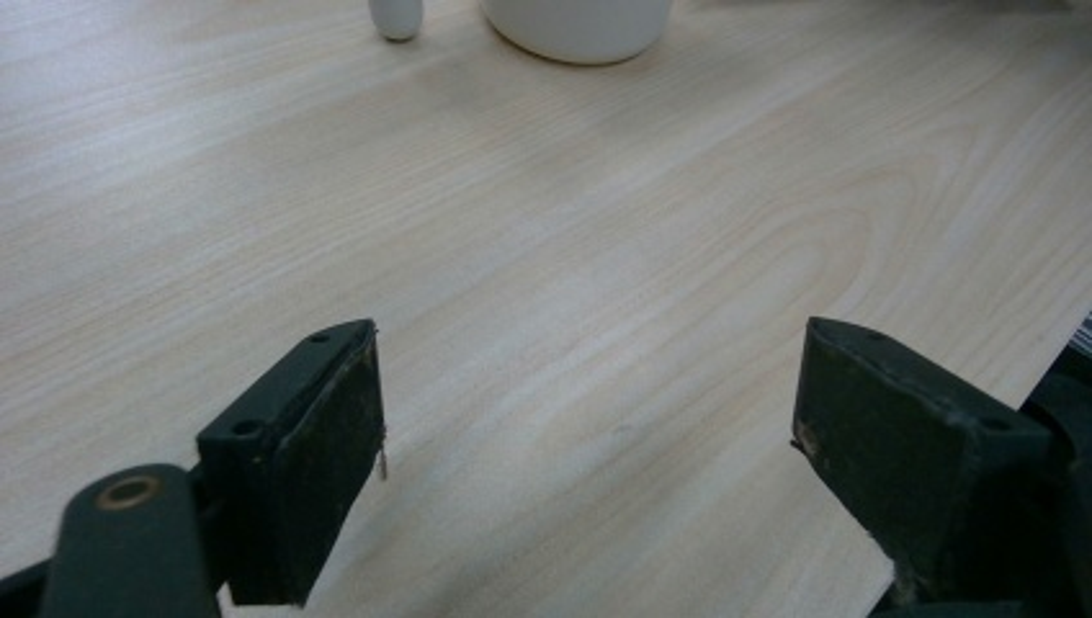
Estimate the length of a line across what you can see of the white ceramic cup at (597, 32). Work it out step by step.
Physical size: about 5.6 cm
Edges: (500, 32), (660, 32)
Apparent size = 660 - 500 = 160 px
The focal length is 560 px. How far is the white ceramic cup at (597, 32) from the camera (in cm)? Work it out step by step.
Depth = focal length * physical size / apparent size = 560 * 5.6 / 160 = 19.6 cm
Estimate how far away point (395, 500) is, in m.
0.111
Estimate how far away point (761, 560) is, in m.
0.113
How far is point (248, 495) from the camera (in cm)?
6.0
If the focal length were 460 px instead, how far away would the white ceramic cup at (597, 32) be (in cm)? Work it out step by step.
Depth = focal length * physical size / apparent size = 460 * 5.6 / 160 = 16.1 cm
